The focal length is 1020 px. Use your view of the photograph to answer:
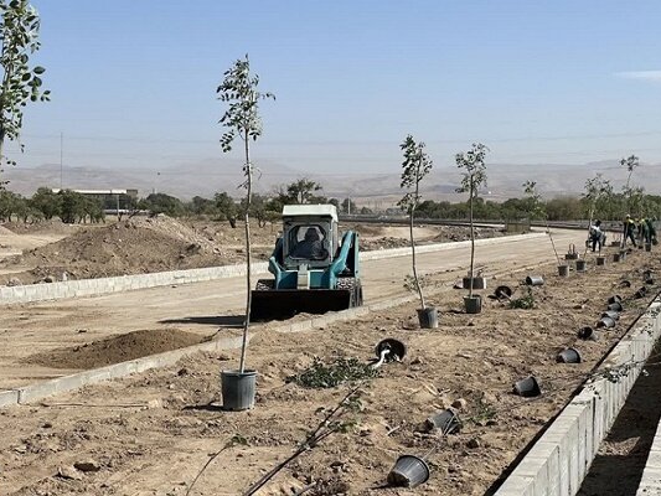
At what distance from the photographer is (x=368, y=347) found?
1444 cm

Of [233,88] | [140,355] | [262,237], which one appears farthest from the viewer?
[262,237]

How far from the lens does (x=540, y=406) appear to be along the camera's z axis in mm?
10382

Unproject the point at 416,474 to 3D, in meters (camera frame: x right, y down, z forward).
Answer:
(0.61, 1.60, 7.23)

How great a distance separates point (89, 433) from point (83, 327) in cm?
1000

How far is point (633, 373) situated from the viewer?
11.9m

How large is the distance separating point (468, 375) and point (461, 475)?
462 cm

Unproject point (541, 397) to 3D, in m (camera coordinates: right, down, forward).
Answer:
(2.22, 1.57, 10.79)

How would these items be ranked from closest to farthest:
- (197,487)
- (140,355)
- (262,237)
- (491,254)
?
(197,487) → (140,355) → (491,254) → (262,237)

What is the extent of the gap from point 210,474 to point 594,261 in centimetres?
3242

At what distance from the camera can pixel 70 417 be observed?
9.63 metres

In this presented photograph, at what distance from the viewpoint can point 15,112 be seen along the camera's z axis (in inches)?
256

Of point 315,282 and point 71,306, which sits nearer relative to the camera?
point 315,282

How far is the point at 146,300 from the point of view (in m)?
23.9

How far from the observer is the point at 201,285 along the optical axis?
28.3 metres

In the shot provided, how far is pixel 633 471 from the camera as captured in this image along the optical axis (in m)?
8.54

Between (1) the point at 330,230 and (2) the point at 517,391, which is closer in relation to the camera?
(2) the point at 517,391

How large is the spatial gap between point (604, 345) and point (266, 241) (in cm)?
4233

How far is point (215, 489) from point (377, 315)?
11892 mm

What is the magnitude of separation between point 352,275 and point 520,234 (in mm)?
51504

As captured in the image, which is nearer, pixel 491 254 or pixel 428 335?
pixel 428 335

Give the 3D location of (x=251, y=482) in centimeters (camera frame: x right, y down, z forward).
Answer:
(-57, 170, 737)

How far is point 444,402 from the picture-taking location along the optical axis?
1047 centimetres
